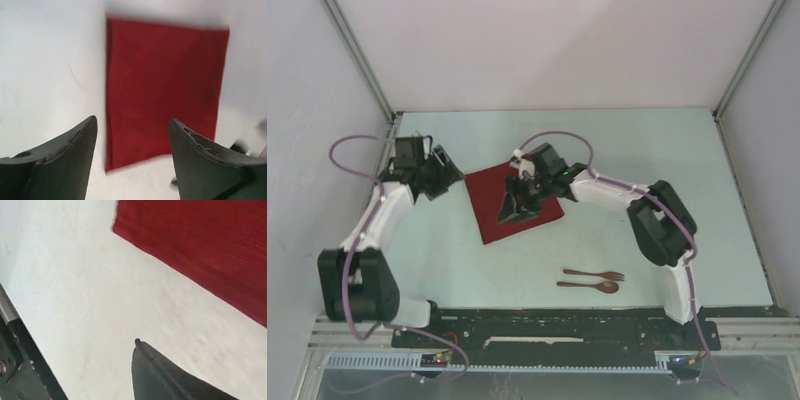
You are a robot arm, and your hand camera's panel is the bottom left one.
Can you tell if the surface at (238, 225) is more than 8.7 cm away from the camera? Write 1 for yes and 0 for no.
1
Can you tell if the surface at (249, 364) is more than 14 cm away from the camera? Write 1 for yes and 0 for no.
1
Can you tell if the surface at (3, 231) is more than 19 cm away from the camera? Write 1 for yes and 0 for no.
1
